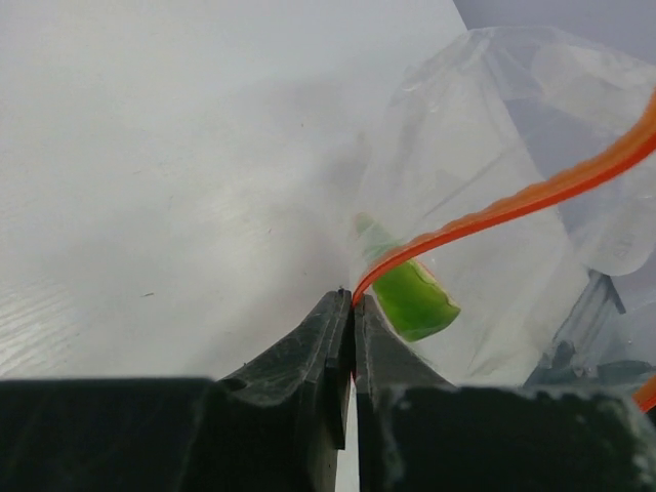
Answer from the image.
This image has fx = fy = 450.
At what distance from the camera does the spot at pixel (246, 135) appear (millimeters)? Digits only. 390
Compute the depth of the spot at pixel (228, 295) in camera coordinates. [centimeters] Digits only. 34.2
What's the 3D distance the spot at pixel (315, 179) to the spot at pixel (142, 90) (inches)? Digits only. 6.2
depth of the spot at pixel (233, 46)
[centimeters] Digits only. 40.8
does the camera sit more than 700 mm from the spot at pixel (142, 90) No.
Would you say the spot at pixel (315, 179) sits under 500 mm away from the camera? Yes.
